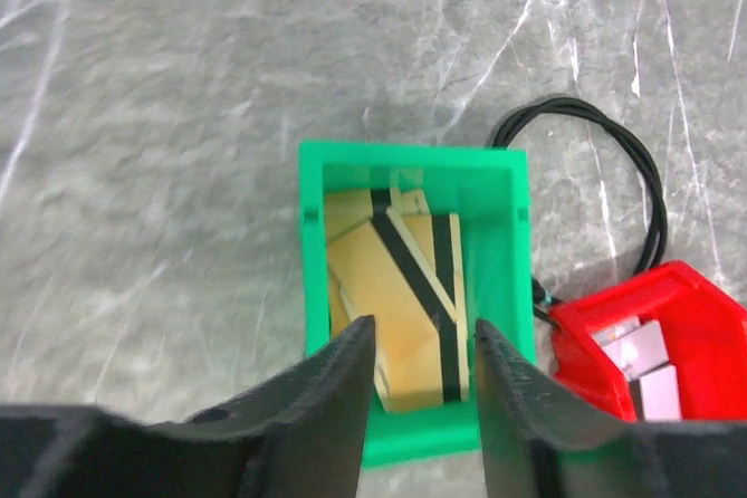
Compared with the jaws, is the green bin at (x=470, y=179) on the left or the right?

Right.

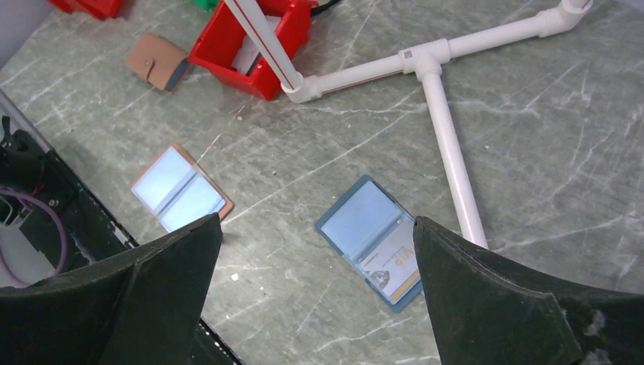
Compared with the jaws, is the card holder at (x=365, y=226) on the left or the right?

Right.

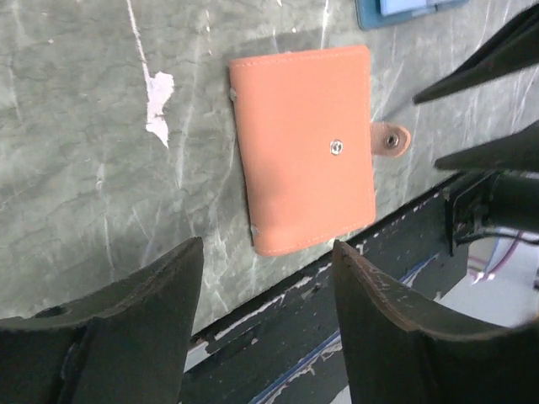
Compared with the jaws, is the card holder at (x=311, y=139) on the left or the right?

Right.

